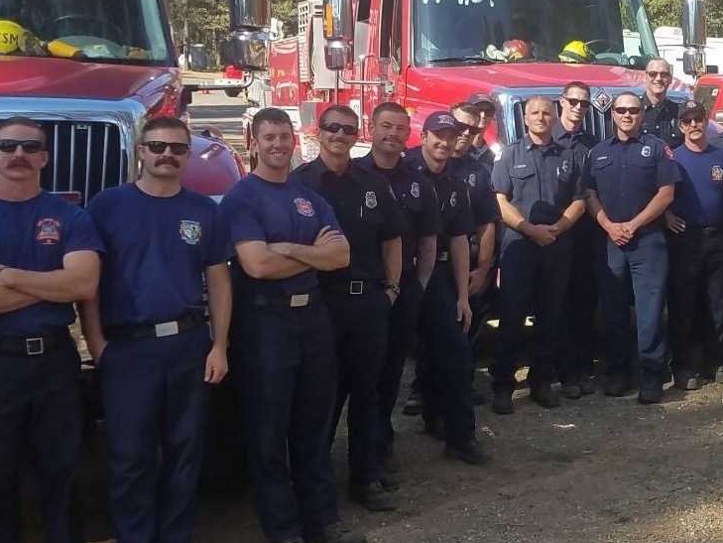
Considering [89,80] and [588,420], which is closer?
[89,80]

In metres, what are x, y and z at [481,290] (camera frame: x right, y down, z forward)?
(0.70, 0.11, 6.97)

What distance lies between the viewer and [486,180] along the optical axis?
6.77 m

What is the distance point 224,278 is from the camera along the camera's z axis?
4674 millimetres

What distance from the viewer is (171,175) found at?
14.9 ft

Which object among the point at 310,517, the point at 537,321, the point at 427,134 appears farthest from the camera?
the point at 537,321

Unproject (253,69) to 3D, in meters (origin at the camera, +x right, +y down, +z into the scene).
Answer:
(-0.61, -1.14, 6.90)

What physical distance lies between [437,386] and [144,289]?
2.22 m

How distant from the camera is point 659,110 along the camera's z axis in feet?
27.8

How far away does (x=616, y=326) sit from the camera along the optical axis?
751 cm

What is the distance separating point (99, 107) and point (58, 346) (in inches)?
42.7

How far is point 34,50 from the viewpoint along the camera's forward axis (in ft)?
19.1

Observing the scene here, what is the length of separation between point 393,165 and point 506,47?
3.67 meters

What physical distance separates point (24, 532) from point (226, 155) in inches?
76.8

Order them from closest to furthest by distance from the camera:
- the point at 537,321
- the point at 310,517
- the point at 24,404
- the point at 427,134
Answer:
the point at 24,404, the point at 310,517, the point at 427,134, the point at 537,321

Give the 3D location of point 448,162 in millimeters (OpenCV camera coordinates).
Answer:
(467, -582, 6431)

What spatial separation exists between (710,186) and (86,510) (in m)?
4.20

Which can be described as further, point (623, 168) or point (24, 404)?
point (623, 168)

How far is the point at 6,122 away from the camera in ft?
14.3

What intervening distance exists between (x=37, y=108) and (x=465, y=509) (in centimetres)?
259

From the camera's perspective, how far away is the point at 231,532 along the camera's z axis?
5468 millimetres

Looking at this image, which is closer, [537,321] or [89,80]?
[89,80]

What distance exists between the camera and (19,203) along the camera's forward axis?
171 inches
